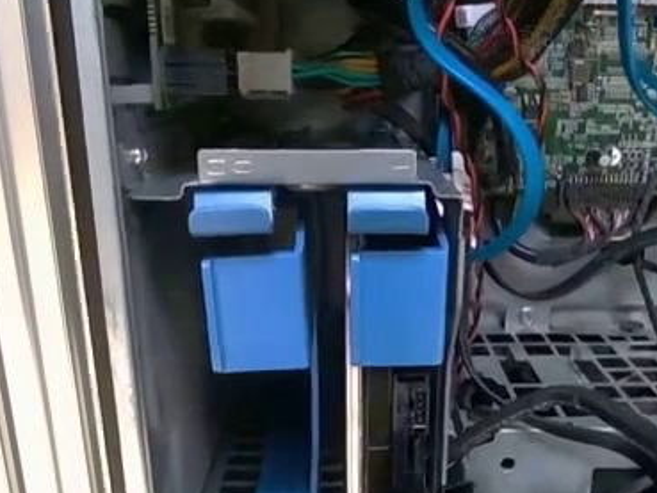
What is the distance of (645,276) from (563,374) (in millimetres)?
75

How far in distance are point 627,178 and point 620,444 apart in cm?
11.5

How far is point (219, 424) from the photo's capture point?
9.74 inches

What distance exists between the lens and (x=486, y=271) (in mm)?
288

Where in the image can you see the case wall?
(84,308)

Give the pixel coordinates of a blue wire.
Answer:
(526, 152)

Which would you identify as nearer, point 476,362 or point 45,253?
point 476,362

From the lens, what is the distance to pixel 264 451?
24.9 cm

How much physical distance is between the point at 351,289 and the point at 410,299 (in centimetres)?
1.3

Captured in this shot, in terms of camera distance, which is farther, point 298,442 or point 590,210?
point 590,210

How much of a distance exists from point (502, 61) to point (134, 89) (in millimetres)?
123

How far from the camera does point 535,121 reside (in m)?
0.274

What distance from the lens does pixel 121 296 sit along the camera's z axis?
141 mm

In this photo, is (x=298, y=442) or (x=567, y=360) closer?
(x=298, y=442)

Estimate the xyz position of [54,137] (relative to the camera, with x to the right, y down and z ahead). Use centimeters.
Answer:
(-11.4, -4.5, 30.3)

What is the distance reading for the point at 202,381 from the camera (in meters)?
0.217

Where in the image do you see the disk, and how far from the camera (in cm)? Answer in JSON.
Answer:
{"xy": [396, 415], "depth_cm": 16.2}

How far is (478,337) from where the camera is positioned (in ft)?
0.976

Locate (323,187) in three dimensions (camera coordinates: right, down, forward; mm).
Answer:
(-1, -12, 152)

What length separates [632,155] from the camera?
0.910ft
